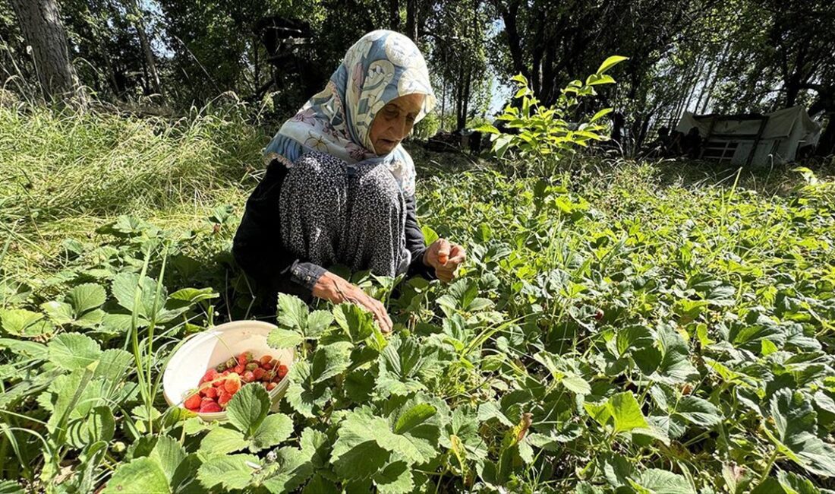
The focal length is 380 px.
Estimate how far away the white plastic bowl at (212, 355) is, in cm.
103.3
